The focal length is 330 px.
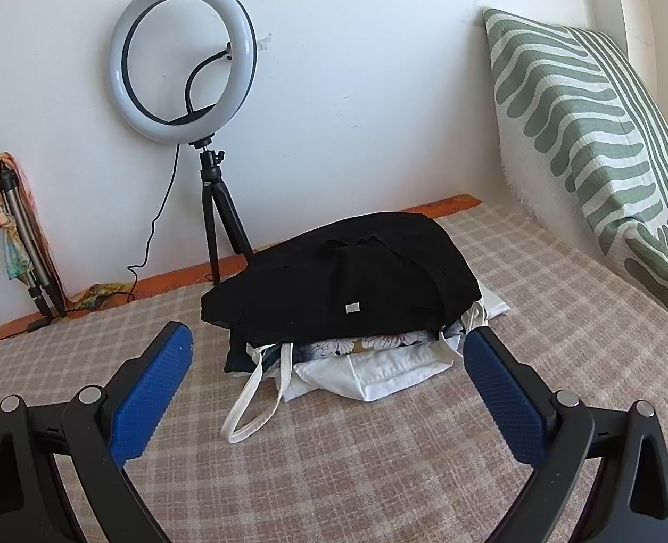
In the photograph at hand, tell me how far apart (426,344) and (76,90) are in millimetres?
634

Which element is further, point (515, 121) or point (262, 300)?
point (515, 121)

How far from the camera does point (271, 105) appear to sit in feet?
1.576

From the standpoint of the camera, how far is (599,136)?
407 mm

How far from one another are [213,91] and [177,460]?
1.649ft

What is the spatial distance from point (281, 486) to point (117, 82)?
1.832 ft

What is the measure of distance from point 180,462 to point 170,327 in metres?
0.229

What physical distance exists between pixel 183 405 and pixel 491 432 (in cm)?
29.6

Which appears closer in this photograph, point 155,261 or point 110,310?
point 110,310

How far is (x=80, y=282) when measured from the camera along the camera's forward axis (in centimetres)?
51.8

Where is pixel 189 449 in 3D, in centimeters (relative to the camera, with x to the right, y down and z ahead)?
(-13.2, 17.0, 25.2)

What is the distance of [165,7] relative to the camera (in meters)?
0.335

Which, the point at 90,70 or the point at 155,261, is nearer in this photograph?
the point at 90,70

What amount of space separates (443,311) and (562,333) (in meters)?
0.160

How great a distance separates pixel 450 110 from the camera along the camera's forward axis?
569mm

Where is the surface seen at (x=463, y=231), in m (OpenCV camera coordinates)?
(0.222, -0.064, 0.527)

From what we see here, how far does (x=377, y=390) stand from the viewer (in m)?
0.280

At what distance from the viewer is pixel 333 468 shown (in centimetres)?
23.4

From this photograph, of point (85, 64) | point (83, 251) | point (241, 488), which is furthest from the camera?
point (83, 251)

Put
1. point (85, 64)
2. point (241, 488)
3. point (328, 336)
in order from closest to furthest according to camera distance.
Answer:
point (241, 488), point (328, 336), point (85, 64)

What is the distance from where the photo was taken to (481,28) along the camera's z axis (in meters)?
0.493

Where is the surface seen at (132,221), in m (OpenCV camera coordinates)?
(-0.360, -0.081, 0.501)

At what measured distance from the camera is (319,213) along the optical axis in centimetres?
60.2
